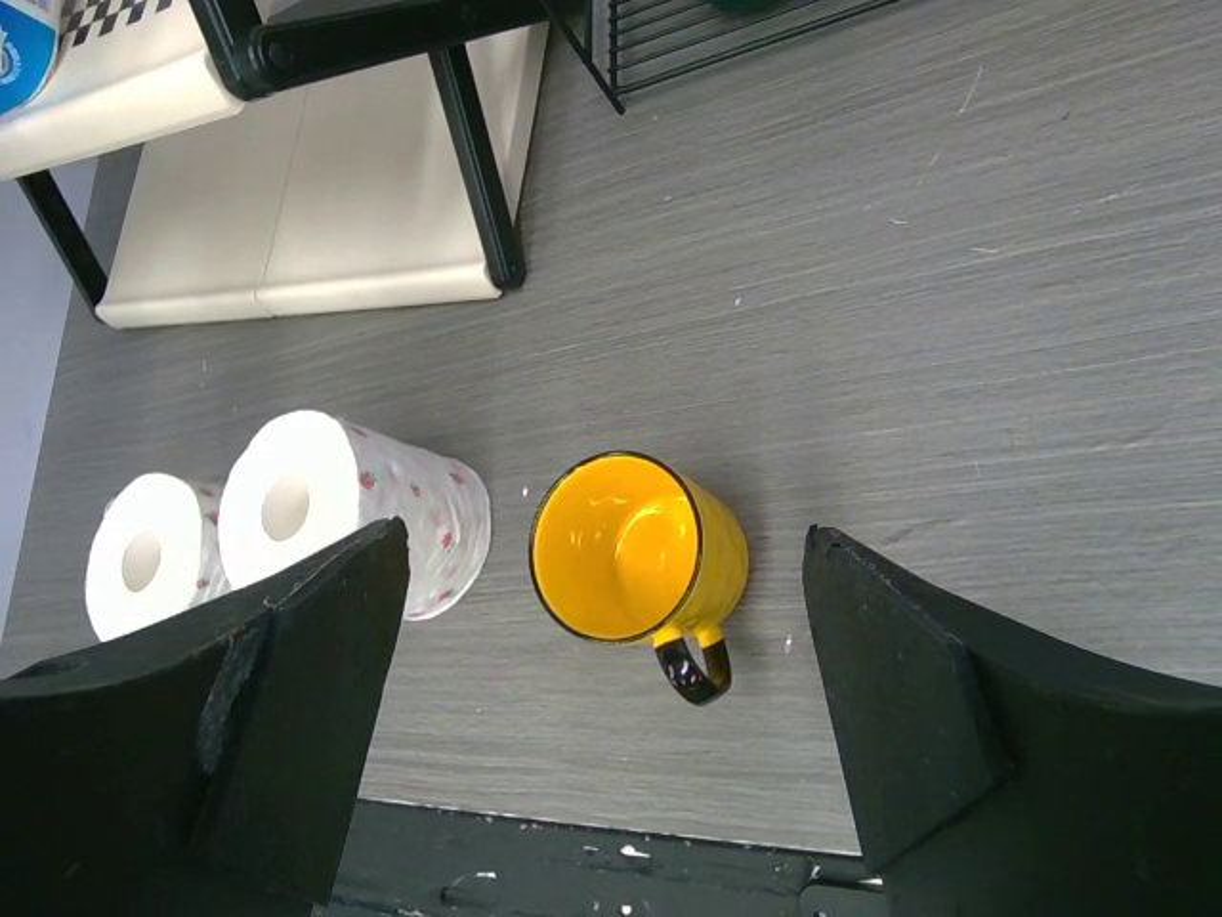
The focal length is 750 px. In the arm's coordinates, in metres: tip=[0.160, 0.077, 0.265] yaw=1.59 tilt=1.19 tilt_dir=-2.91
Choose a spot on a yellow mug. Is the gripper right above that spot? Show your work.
Yellow mug: pixel (638, 554)
Going straight down, the gripper lands at: (847, 617)
Offset right in the image ≈ -0.107 m
Offset up in the image ≈ 0.036 m
Image right, in the arm's axes = (cos(yaw), sin(yaw)) = (cos(1.59), sin(1.59)) = (-0.019, 1.000)
Image up, in the arm's axes = (-sin(yaw), cos(yaw)) = (-1.000, -0.019)
Move = offset right × image right + offset up × image up = -0.107 × (-0.019, 1.000) + 0.036 × (-1.000, -0.019) = (-0.034, -0.108) m
Target = tip + move = (0.160, 0.077) + (-0.034, -0.108) = (0.126, -0.031) m
Length of the move = √((-0.034)² + (-0.108)²) = 0.113 m
Lined up (within 0.02 m)? 0.113 ≥ 0.02, so no
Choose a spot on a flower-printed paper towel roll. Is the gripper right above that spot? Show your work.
Flower-printed paper towel roll: pixel (316, 476)
Going straight down, the gripper lands at: (847, 617)
Offset right in the image ≈ -0.244 m
Offset up in the image ≈ 0.071 m
Image right, in the arm's axes = (cos(yaw), sin(yaw)) = (cos(1.59), sin(1.59)) = (-0.019, 1.000)
Image up, in the arm's axes = (-sin(yaw), cos(yaw)) = (-1.000, -0.019)
Move = offset right × image right + offset up × image up = -0.244 × (-0.019, 1.000) + 0.071 × (-1.000, -0.019) = (-0.066, -0.245) m
Target = tip + move = (0.160, 0.077) + (-0.066, -0.245) = (0.094, -0.168) m
Length of the move = √((-0.066)² + (-0.245)²) = 0.254 m
Lined up (within 0.02 m)? 0.254 ≥ 0.02, so no
